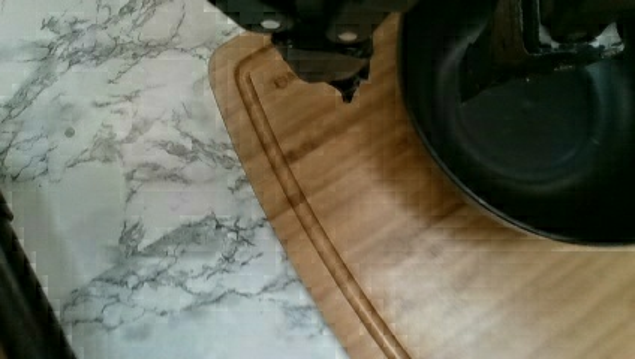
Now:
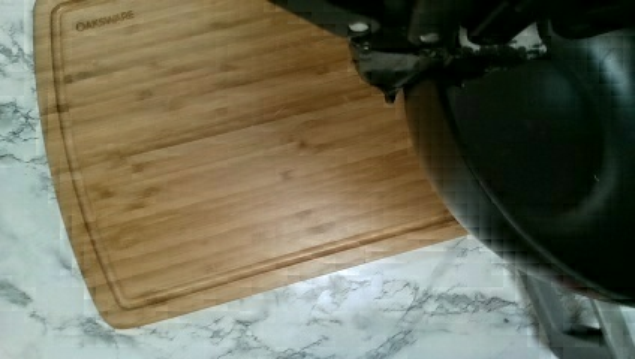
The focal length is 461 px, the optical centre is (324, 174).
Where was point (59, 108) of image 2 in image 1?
[290, 202]
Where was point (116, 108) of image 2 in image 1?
[368, 178]
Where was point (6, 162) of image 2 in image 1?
[228, 302]
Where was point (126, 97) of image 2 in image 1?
[377, 159]
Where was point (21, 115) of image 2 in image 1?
[227, 230]
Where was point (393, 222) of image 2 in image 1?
out of view
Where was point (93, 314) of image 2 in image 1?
out of view
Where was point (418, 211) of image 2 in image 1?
out of view
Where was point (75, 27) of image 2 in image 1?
[274, 87]
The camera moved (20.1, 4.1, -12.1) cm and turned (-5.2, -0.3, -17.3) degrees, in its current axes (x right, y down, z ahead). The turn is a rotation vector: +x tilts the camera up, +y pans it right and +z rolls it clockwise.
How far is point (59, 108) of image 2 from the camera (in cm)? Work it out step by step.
Match in image 1: (290, 202)
Lens distortion: small
Without the rotation = (290, 202) rotated by (5.2, 0.3, 17.3) degrees = (292, 150)
Disparity in x = 292 − 59 = 233 px
Pixels from centre = 292 − 324 = -32 px
Depth = (focal length × move right − pixels from centre × move ahead) / disparity = (461 × 20.1 − (-32) × (-12.1)) / 233 = (9266.1 − 387.2) / 233 = 8878.9 / 233 = 38.1 cm
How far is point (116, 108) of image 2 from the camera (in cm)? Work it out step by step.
Match in image 1: (368, 178)
Lens distortion: small
Without the rotation = (368, 178) rotated by (5.2, 0.3, 17.3) degrees = (374, 150)
Disparity in x = 374 − 116 = 258 px
Pixels from centre = 374 − 324 = 50 px
Depth = (focal length × move right − pixels from centre × move ahead) / disparity = (461 × 20.1 − 50 × (-12.1)) / 258 = (9266.1 − (-605)) / 258 = 9871.1 / 258 = 38.3 cm
